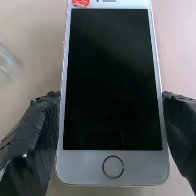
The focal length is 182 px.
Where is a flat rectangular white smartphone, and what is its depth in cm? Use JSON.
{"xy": [111, 89], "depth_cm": 9.7}
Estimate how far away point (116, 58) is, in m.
0.104
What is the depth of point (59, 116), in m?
0.092
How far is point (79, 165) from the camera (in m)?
0.085
